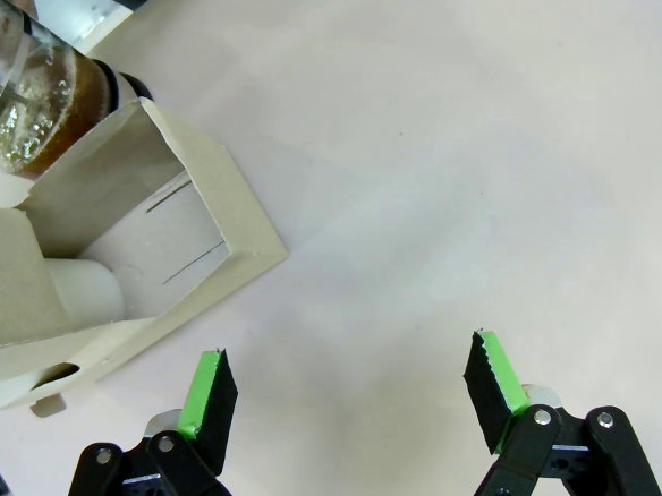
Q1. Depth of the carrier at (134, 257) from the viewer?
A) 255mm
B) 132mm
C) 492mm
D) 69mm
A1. A

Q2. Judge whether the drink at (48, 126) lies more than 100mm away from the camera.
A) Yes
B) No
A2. A

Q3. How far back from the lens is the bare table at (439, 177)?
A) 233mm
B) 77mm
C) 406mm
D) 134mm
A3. A

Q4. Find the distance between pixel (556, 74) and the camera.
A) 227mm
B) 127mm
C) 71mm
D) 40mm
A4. A

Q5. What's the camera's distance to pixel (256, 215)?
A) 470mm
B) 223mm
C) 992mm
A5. B

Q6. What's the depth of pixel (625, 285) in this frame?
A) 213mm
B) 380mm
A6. A

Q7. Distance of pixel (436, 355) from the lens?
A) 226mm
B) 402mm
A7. A

